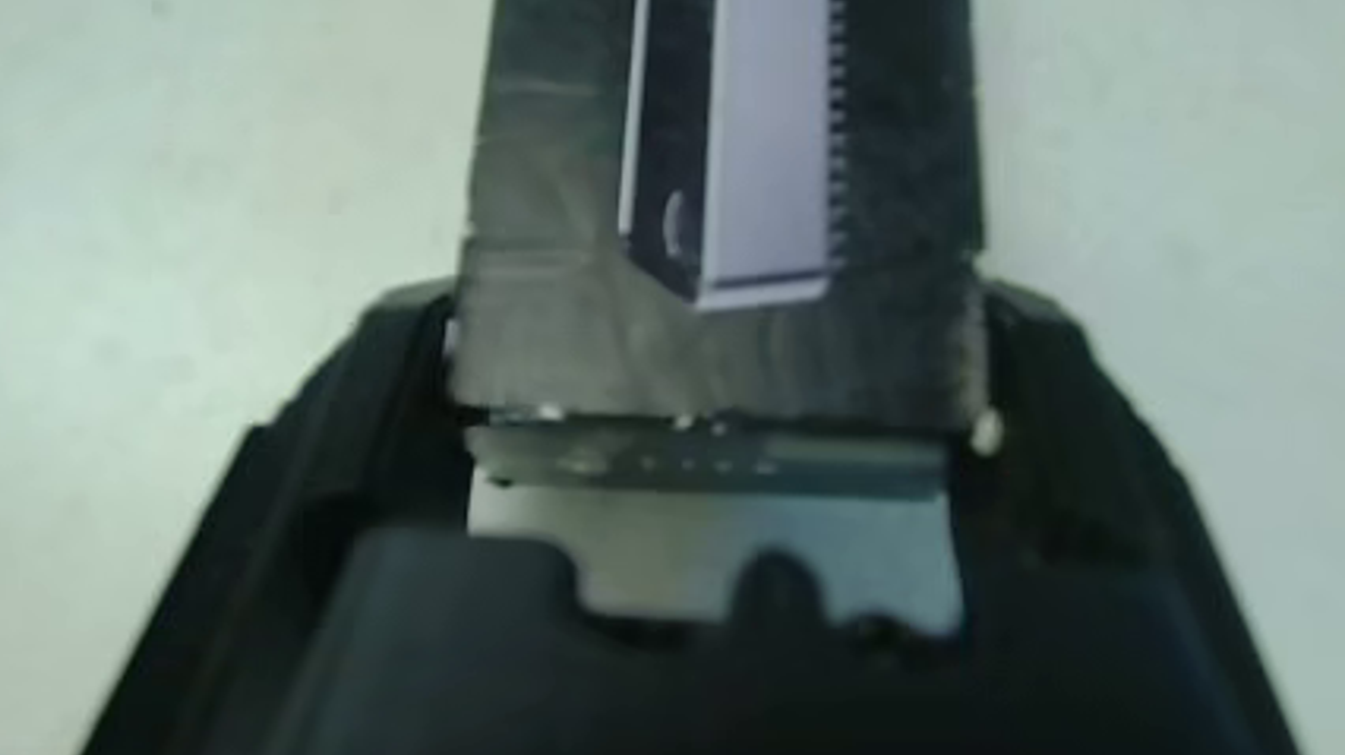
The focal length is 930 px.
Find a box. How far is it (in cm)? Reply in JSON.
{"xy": [718, 289], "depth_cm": 9.5}
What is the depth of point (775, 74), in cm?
10.2
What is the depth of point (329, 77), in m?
0.167
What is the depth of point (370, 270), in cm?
15.6
